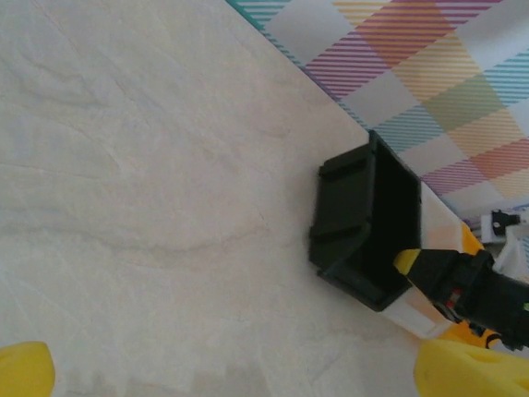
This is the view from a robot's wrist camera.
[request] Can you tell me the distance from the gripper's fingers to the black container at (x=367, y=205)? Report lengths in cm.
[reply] 32.3 cm.
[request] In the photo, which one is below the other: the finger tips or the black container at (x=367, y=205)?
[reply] The finger tips.
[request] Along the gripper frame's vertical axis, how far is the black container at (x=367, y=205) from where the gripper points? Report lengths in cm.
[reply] Down: 7.7 cm.
